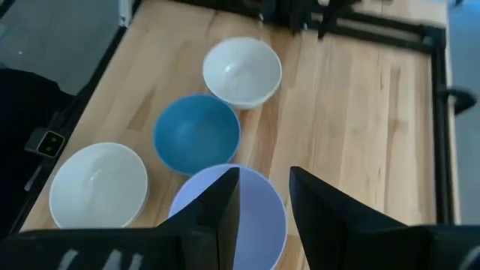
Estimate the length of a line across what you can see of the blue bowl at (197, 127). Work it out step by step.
True size ≈ 15.5 cm
Opposite edges: (155, 147), (237, 118)
Size in the image = √((237 - 155)² + (147 - 118)²) = 87 px
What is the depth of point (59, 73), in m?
1.529
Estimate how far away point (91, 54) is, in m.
1.593
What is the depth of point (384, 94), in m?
0.546
